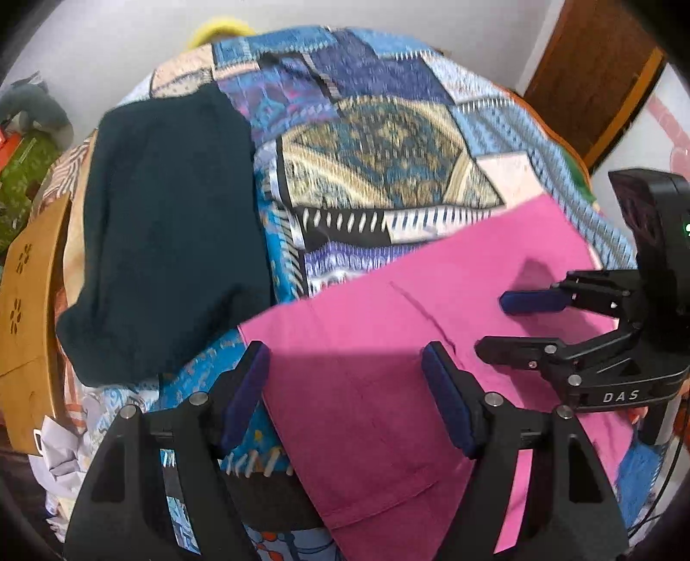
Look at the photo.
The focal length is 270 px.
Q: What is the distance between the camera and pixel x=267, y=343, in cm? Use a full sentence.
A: Looking through the camera, pixel x=267, y=343 is about 12.4 centimetres away.
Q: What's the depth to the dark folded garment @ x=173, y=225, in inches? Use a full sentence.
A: The camera is separated from the dark folded garment @ x=173, y=225 by 7.0 inches.
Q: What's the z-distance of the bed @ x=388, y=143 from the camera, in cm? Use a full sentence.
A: The bed @ x=388, y=143 appears at a camera distance of 24.5 centimetres.
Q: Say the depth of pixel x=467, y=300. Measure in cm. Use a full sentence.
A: In this image, the depth of pixel x=467, y=300 is roughly 17.0 centimetres.
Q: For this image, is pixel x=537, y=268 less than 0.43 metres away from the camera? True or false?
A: true
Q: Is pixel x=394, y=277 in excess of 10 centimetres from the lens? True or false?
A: true
